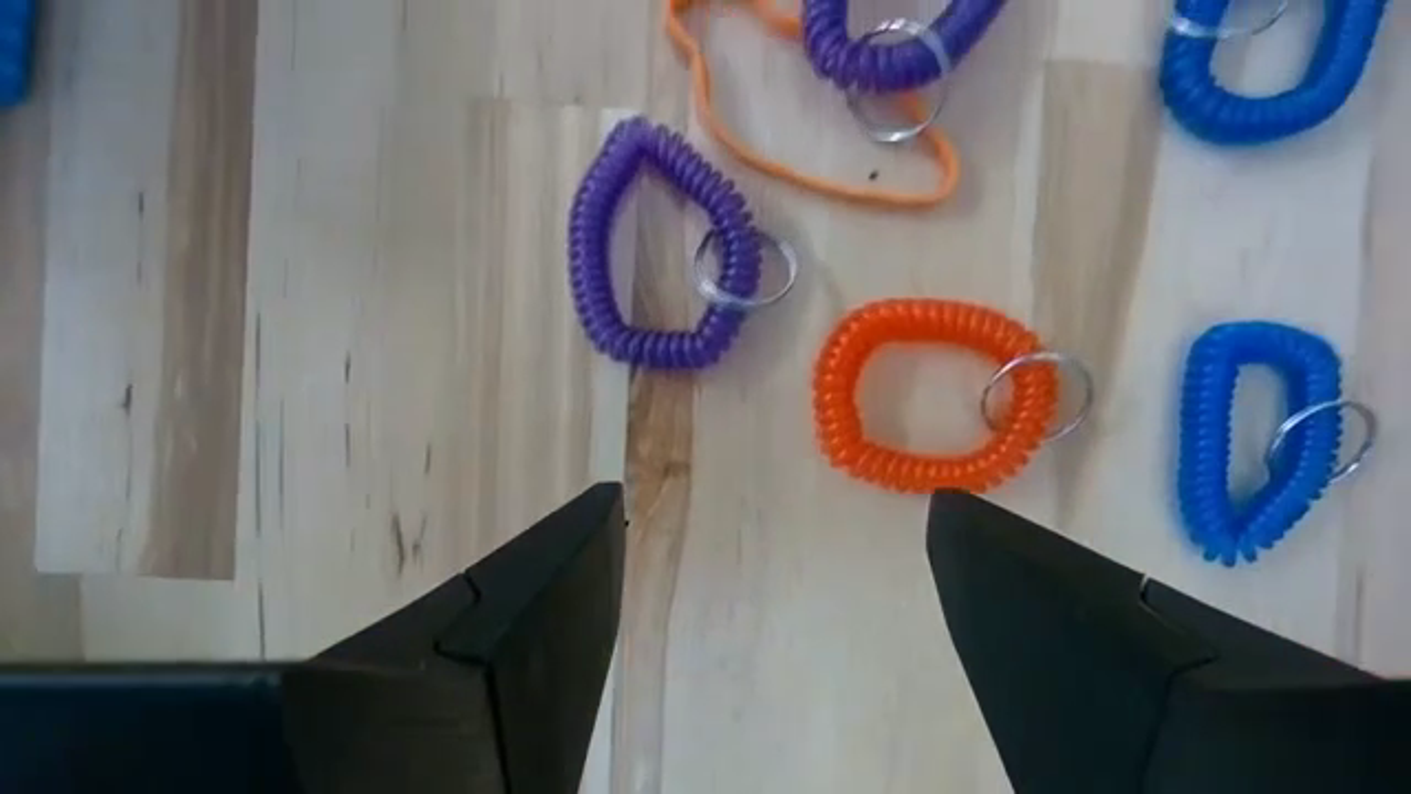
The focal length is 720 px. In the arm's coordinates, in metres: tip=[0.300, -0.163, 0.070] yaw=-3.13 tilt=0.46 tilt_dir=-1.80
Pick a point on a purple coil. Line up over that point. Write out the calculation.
Purple coil: at (658, 243)
Going straight down, the gripper lands at: (727, 507)
Error right in the picture: about -0.016 m
Error up in the picture: about 0.061 m
Picture right, in the arm's axes = (cos(yaw), sin(yaw)) = (cos(-3.13), sin(-3.13)) = (-1.000, -0.012)
Picture up, in the arm's axes = (-sin(yaw), cos(yaw)) = (0.012, -1.000)
Move = error right * picture right + error up * picture up = -0.016 * (-1.000, -0.012) + 0.061 * (0.012, -1.000) = (0.017, -0.061) m
Target = tip + move = (0.300, -0.163) + (0.017, -0.061) = (0.317, -0.224) m
Distance to move = sqrt(0.017^2 + (-0.061)^2) = 0.063 m
Lined up before the move (within 0.02 m)? 0.063 >= 0.02, so no
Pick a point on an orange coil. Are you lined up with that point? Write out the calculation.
Orange coil: at (927, 398)
Going straight down, the gripper lands at: (727, 507)
Error right in the picture: about 0.046 m
Error up in the picture: about 0.025 m
Picture right, in the arm's axes = (cos(yaw), sin(yaw)) = (cos(-3.13), sin(-3.13)) = (-1.000, -0.012)
Picture up, in the arm's axes = (-sin(yaw), cos(yaw)) = (0.012, -1.000)
Move = error right * picture right + error up * picture up = 0.046 * (-1.000, -0.012) + 0.025 * (0.012, -1.000) = (-0.046, -0.026) m
Target = tip + move = (0.300, -0.163) + (-0.046, -0.026) = (0.254, -0.189) m
Distance to move = sqrt((-0.046)^2 + (-0.026)^2) = 0.053 m
Lined up (within 0.02 m)? 0.053 >= 0.02, so no
